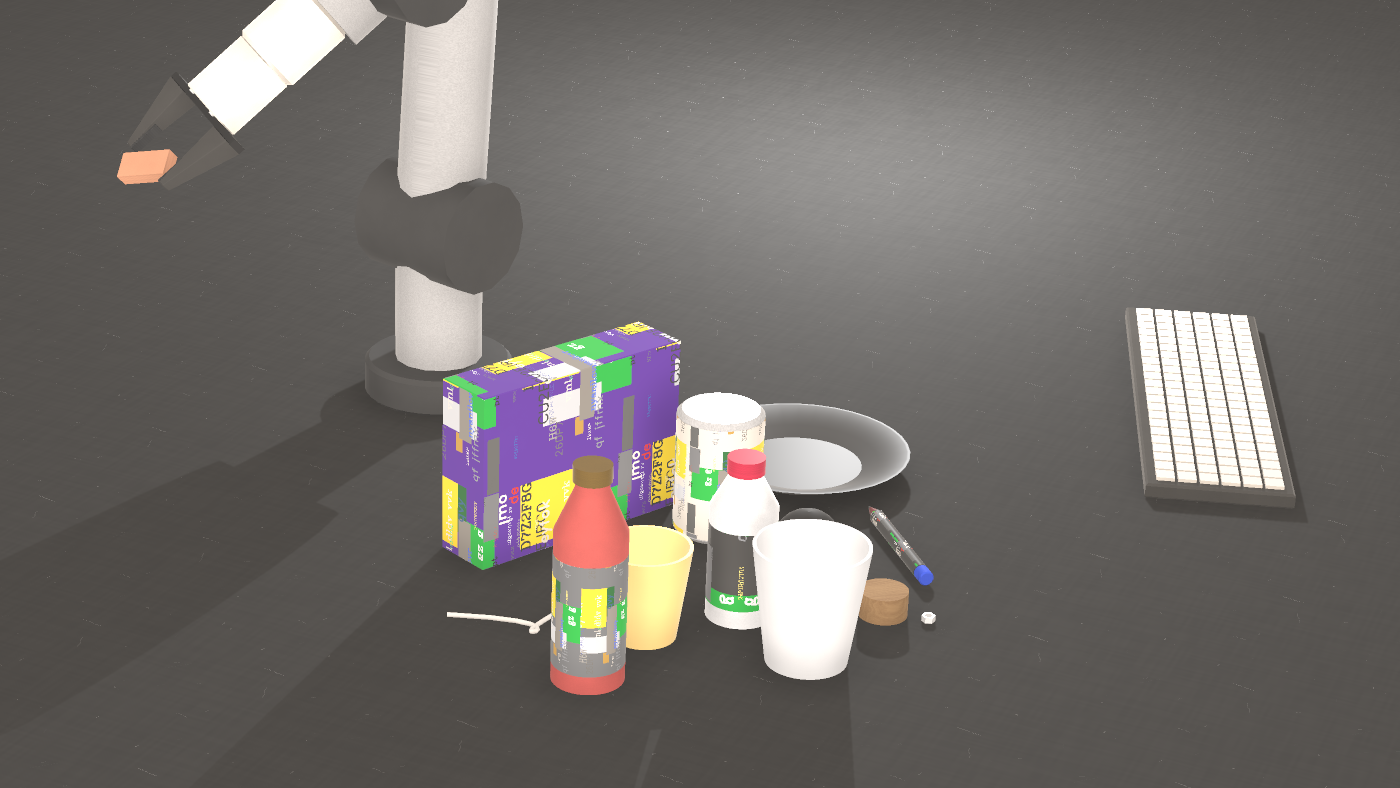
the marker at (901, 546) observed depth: 230cm
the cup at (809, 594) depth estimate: 207cm
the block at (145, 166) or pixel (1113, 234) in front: the block at (145, 166)
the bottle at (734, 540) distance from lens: 215cm
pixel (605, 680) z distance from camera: 208cm
